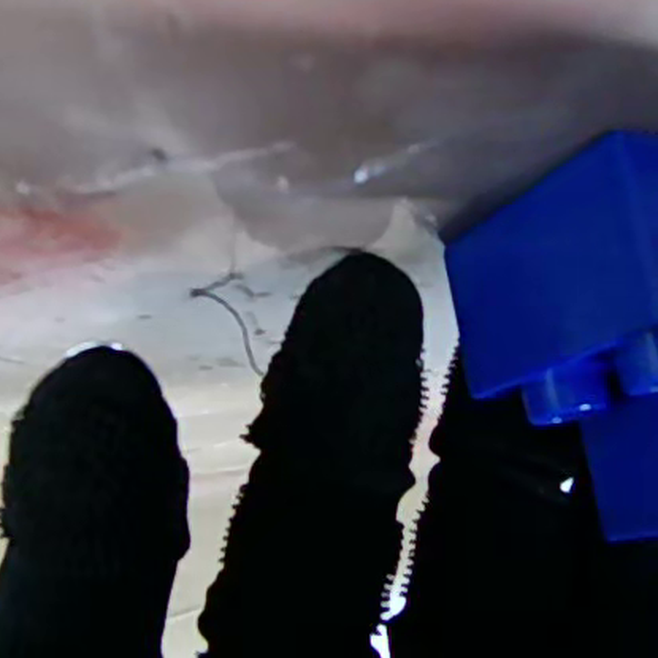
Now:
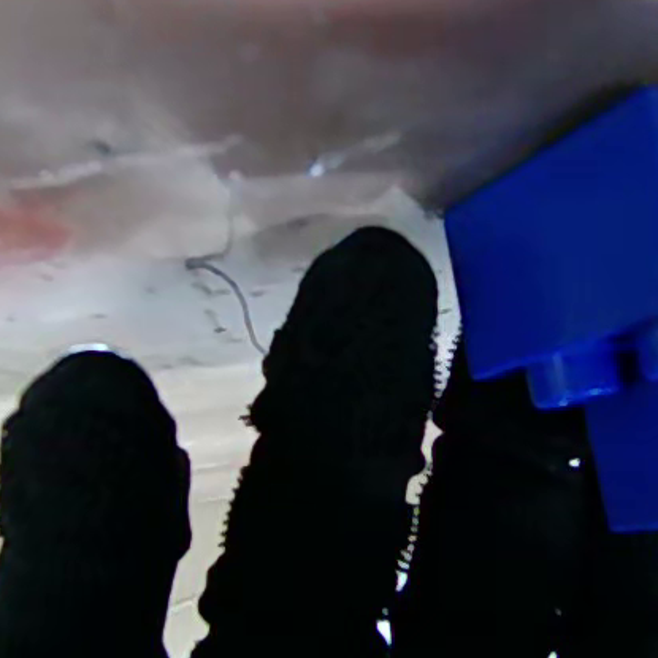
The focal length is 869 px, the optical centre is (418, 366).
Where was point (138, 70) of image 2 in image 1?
[196, 80]
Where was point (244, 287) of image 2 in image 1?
[286, 291]
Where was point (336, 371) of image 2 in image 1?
moved
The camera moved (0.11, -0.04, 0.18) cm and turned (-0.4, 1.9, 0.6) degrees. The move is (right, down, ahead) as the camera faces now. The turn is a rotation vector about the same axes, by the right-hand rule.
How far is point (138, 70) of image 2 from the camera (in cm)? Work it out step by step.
Same point in image 1: (196, 80)
Lens distortion: small
Corrected for the turn = (196, 80) rotated by (0.4, -1.9, -0.6) degrees = (161, 73)
Disparity in x = 161 - 138 = 23 px
Pixels from centre = 161 - 418 = -257 px
Depth = (focal length * move right - pixels from centre * move ahead) / disparity = (869 * 0.11 - (-257) * 0.18) / 23 = (95.59 - (-46.26)) / 23 = 141.85 / 23 = 6.2 cm
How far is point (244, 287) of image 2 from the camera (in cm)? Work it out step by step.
Same point in image 1: (286, 291)
Lens distortion: small
Corrected for the turn = (286, 291) rotated by (0.4, -1.9, -0.6) degrees = (255, 286)
Disparity in x = 255 - 244 = 11 px
Pixels from centre = 255 - 418 = -163 px
Depth = (focal length * move right - pixels from centre * move ahead) / disparity = (869 * 0.11 - (-163) * 0.18) / 11 = (95.59 - (-29.34)) / 11 = 124.93 / 11 = 11.4 cm
